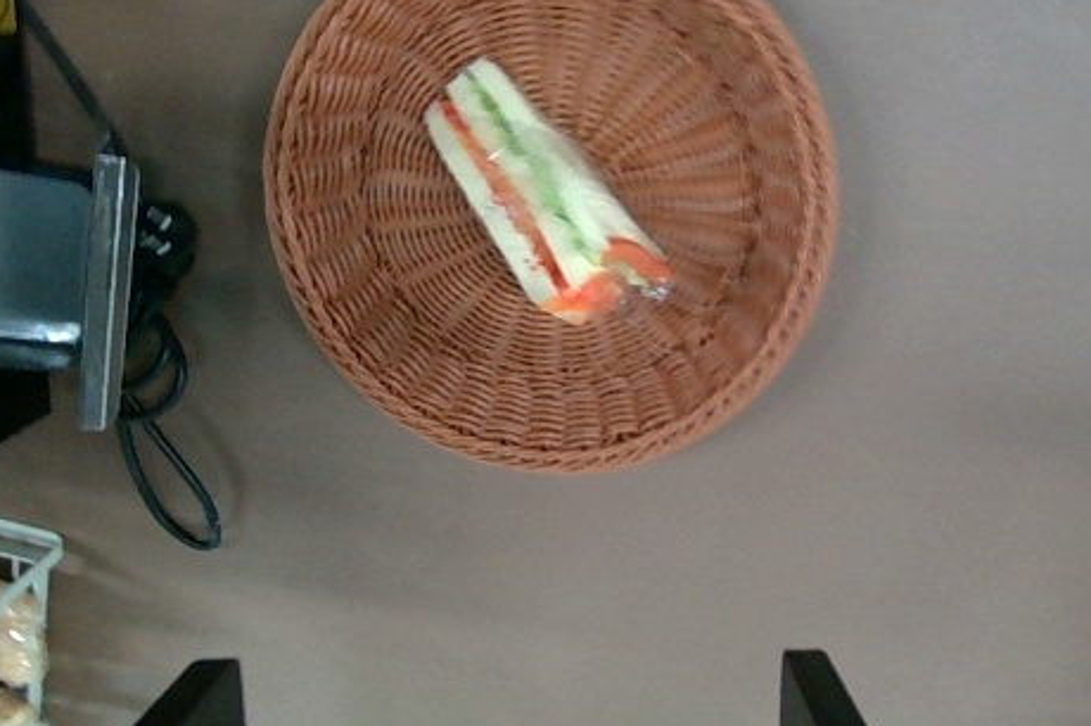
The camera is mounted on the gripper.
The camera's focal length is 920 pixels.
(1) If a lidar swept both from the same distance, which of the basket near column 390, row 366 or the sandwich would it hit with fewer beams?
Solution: the sandwich
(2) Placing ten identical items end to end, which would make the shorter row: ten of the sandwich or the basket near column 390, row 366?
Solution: the sandwich
